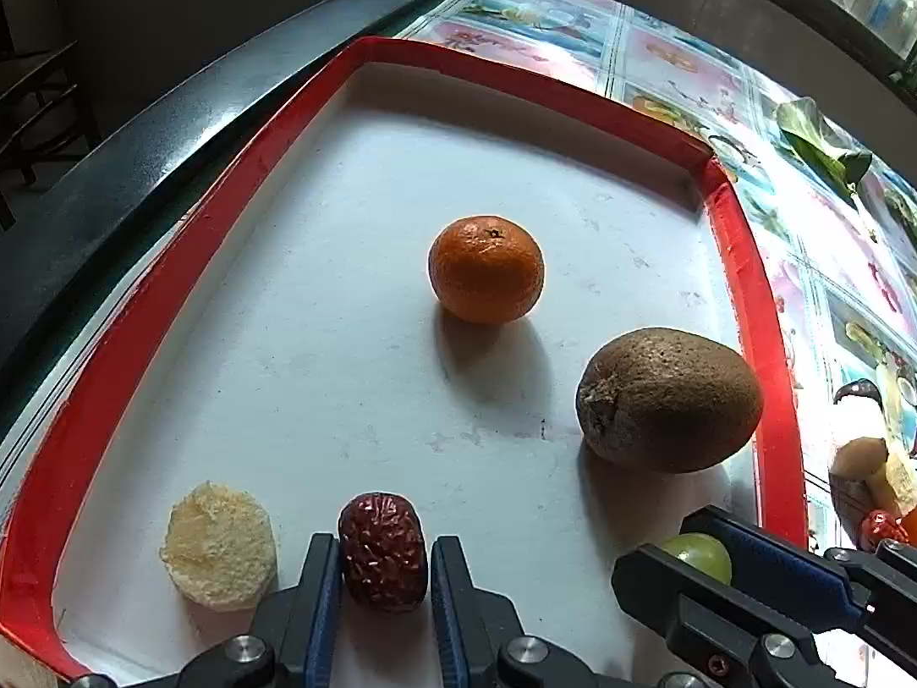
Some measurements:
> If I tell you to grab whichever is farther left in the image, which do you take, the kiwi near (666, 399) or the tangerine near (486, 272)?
the tangerine
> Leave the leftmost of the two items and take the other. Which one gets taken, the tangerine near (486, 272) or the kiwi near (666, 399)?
the kiwi
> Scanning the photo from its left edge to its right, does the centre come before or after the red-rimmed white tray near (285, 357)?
after
